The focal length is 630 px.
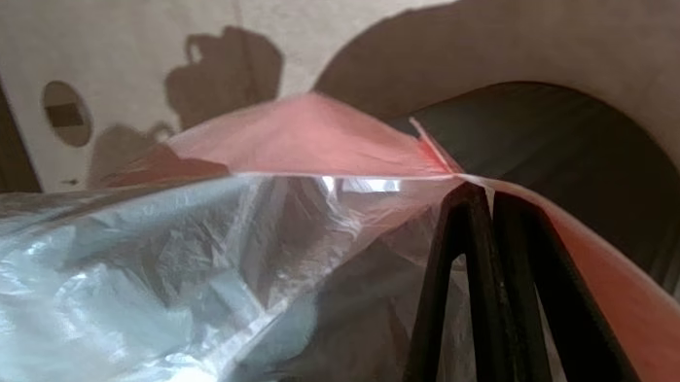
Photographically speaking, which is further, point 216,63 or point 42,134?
point 42,134

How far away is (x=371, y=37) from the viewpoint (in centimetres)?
36.0

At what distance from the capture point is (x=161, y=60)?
1.514ft

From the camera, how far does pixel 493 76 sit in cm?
34.6

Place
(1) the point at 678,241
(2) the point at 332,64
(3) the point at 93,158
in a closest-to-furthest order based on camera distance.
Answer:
(1) the point at 678,241, (2) the point at 332,64, (3) the point at 93,158

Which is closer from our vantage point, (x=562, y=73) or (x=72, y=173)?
(x=562, y=73)

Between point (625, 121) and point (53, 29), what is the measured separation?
0.418 metres

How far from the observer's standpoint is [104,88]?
0.509 m

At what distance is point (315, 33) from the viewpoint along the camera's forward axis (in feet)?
1.239

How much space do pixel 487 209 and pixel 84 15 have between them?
443 millimetres

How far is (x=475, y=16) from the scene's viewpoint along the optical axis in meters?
0.332

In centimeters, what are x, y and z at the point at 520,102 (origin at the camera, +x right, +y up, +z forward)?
(9.6, 4.8, 32.8)

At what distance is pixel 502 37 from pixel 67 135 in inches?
15.12

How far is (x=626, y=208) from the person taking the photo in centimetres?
30.0

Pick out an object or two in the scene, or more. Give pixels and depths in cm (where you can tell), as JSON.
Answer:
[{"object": "pink rim band", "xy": [651, 316]}, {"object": "black bin", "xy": [589, 159], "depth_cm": 30.4}]

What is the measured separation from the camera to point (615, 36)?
30.4cm

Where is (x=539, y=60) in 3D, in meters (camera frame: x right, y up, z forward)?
(0.107, 0.071, 0.331)

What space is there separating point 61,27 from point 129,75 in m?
0.068
